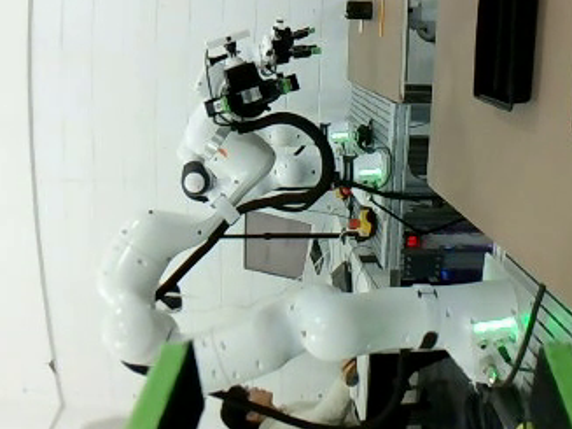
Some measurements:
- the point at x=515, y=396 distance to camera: 3.3ft.
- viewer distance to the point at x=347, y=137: 9.1ft.
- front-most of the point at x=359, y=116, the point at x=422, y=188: The point at x=422, y=188.
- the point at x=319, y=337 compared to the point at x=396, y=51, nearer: The point at x=319, y=337.
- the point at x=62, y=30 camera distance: 10.3ft.
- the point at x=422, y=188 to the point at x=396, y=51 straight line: 1.6ft.
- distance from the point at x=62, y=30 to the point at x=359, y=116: 5.5ft.
